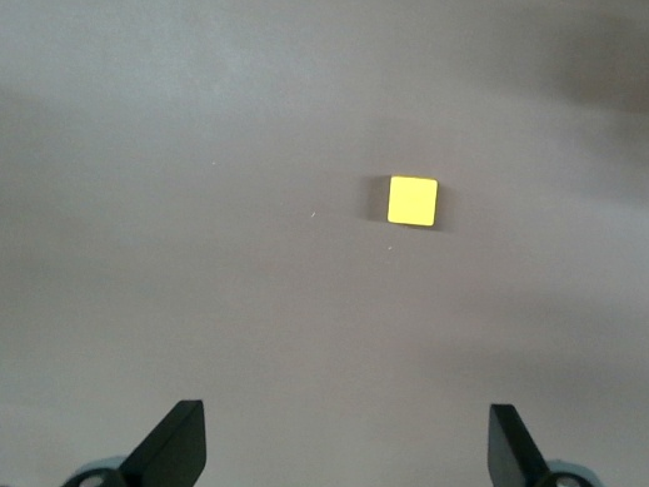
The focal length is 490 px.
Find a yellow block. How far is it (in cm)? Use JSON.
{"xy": [412, 194], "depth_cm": 53.1}
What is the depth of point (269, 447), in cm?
63.1
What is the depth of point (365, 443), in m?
0.626
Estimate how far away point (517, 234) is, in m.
0.575
